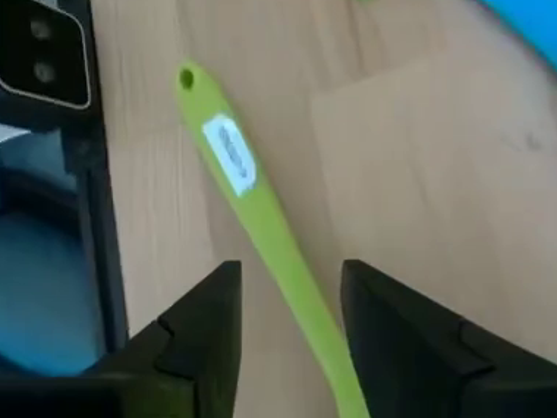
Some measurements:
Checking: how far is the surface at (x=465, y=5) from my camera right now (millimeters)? ~141 millimeters.
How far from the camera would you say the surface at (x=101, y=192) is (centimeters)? ~19.4 centimeters.
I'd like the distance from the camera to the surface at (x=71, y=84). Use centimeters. ~17.5 centimeters.
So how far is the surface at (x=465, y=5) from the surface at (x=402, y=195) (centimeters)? ~5.9 centimeters.
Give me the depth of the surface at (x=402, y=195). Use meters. ~0.146 meters.
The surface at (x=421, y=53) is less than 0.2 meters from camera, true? Yes.
